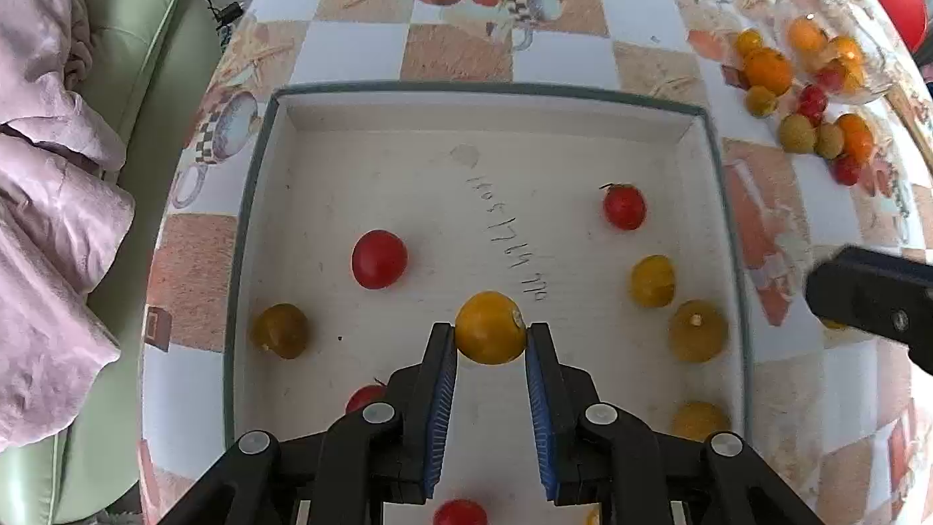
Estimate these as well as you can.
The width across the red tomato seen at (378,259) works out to 2 cm.
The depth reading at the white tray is 19 cm.
